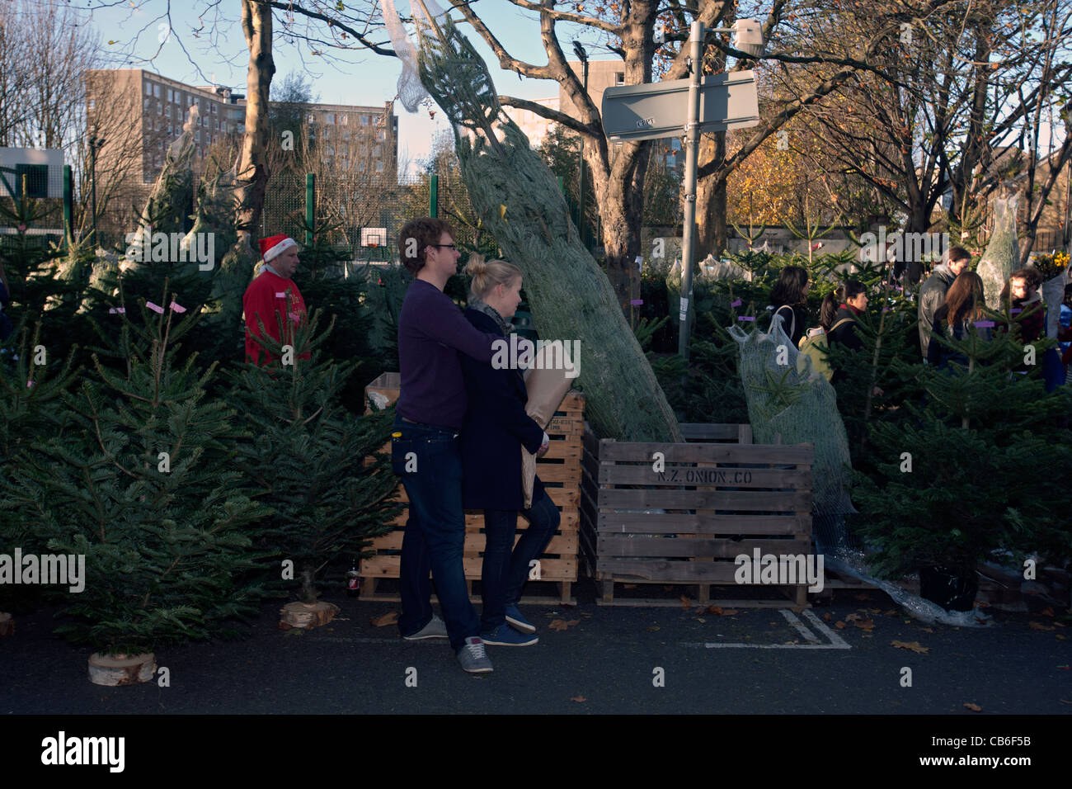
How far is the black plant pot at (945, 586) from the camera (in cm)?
555.9
